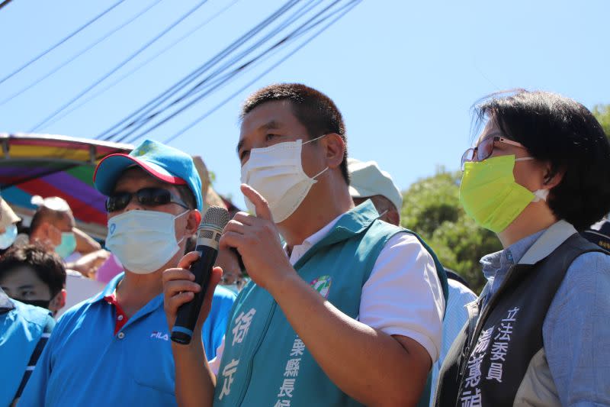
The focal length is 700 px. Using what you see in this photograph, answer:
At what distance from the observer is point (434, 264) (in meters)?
2.49

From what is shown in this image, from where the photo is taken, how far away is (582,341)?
2055mm

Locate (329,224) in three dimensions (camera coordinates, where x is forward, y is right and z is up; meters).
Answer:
(2.86, 0.10, -0.09)

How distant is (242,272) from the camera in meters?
8.41

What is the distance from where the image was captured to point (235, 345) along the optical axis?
2.73 m

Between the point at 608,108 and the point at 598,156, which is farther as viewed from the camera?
the point at 608,108

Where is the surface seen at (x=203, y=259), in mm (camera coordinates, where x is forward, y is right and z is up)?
(2551, -372, -203)

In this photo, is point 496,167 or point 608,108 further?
point 608,108

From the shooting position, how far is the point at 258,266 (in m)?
2.27

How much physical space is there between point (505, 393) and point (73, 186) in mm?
9931

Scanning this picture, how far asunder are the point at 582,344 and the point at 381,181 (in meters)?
2.77

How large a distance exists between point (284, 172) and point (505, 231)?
36.3 inches

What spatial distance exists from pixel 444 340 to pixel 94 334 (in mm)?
1773

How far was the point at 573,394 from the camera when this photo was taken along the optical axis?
2.00 m

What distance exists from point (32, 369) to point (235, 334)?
1.61m

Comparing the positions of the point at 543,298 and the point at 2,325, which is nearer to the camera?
the point at 543,298

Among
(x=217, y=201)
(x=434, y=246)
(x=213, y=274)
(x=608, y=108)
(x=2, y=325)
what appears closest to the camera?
(x=213, y=274)

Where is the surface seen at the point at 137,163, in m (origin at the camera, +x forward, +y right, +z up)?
(3.72, -0.89, 0.22)

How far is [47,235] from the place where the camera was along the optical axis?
7.33 metres

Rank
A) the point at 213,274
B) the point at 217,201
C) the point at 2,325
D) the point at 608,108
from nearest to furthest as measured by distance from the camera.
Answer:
the point at 213,274 → the point at 2,325 → the point at 217,201 → the point at 608,108

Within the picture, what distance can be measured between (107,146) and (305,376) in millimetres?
8550

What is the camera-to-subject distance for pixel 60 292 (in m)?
4.84

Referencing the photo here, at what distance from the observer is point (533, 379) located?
2.15 meters
